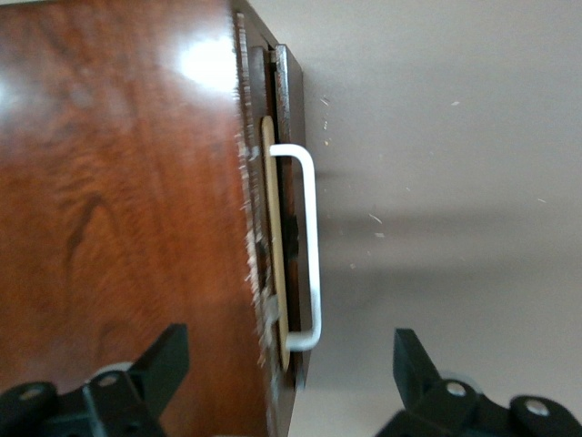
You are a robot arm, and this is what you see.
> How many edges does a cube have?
Twelve edges
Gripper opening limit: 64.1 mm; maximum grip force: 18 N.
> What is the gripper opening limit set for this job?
The gripper opening limit is 64.1 mm.
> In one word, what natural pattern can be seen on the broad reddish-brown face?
Woodgrain
> the depth at the surface at (225, 96) (mm)?
Approx. 200 mm
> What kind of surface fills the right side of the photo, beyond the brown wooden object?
A plain grey surface
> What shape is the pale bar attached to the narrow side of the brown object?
Like a squared-off letter U
